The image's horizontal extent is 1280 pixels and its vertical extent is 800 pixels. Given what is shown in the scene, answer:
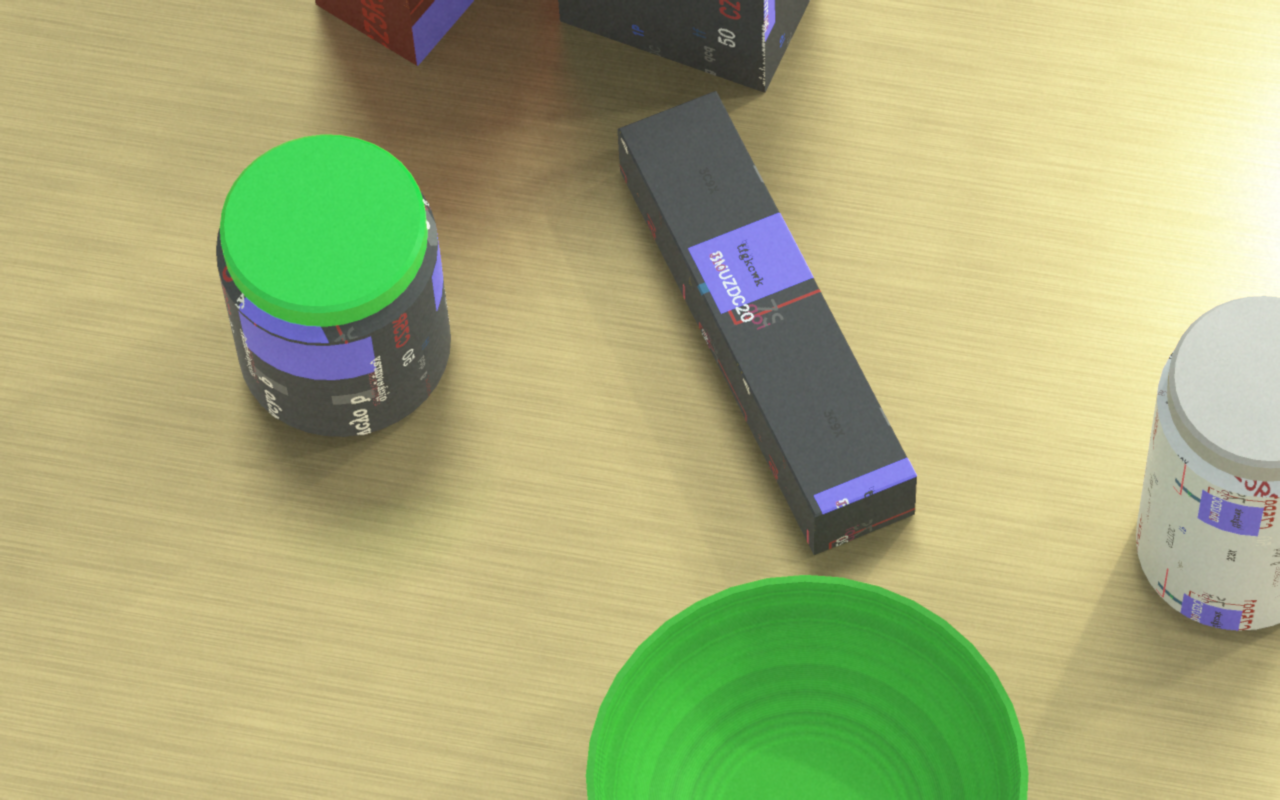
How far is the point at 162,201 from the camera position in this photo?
193.1 centimetres

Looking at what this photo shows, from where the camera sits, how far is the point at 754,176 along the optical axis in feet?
6.189

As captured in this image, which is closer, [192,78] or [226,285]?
[226,285]

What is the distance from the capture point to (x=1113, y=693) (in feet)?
5.945

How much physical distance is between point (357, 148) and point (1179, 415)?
1.151 ft

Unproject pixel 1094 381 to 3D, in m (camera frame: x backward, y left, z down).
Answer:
(-1.878, -0.188, -0.008)

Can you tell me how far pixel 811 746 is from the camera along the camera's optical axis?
5.907ft

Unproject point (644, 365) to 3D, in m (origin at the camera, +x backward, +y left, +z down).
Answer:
(-1.888, -0.002, -0.014)

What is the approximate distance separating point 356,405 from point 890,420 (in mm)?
220

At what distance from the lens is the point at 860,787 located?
5.879ft

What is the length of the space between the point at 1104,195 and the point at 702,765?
12.34 inches

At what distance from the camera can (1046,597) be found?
72.15 inches

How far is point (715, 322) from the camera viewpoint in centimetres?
185.6

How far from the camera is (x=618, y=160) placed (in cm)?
193.4

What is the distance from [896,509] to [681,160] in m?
0.176

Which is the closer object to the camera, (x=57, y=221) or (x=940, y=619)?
(x=940, y=619)
